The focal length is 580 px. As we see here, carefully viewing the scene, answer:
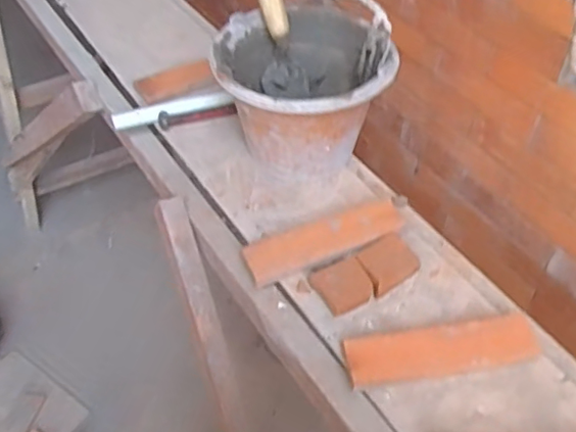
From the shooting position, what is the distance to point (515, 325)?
0.678 m

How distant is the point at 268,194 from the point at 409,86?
44.1 centimetres

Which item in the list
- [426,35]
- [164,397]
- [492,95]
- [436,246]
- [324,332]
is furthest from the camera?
[164,397]

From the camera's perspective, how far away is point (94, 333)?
1.966 metres

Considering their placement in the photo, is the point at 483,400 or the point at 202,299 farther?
the point at 202,299

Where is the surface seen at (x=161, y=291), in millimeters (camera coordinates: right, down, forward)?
(-411, 250, 1919)

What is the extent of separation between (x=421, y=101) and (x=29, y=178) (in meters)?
1.339

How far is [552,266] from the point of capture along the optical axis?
97.3 centimetres

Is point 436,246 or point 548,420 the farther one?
point 436,246

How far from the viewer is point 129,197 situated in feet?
6.772

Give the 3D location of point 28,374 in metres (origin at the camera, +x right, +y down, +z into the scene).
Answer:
(-0.732, 0.450, 1.669)

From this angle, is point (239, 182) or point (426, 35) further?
point (426, 35)

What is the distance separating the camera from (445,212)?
3.860ft

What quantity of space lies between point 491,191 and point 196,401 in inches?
40.85

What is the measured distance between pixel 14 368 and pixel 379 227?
135.5 cm

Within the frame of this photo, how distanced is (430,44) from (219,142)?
0.430 meters

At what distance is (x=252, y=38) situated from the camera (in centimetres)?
85.3

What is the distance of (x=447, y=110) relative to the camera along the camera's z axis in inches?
41.34

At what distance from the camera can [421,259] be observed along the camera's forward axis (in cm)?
75.2

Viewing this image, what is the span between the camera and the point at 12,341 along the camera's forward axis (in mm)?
1966

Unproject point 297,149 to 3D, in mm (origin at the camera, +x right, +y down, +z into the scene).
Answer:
(15, -90, 792)

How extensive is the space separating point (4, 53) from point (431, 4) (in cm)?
114.8

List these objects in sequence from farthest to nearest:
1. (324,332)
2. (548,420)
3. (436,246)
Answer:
(436,246)
(324,332)
(548,420)
